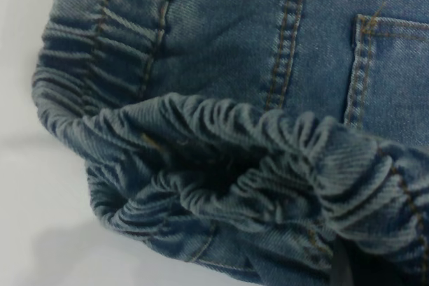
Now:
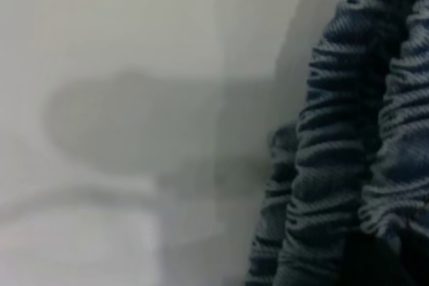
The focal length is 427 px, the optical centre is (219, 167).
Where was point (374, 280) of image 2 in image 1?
on the gripper
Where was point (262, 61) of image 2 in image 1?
out of view
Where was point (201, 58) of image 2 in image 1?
out of view
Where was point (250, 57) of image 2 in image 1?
out of view
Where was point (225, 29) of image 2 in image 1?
out of view
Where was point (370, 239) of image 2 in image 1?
on the gripper
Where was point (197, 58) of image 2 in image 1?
out of view
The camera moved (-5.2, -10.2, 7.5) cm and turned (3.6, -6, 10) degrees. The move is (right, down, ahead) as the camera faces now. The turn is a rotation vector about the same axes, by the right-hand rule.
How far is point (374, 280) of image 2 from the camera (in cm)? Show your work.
Same point in image 1: it moves with the camera, so can't triangulate
Depth by eye ≈ 9.8 cm
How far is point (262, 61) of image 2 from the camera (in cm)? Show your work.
Same point in image 1: out of view, so can't triangulate
Depth by eye ≈ 14.2 cm
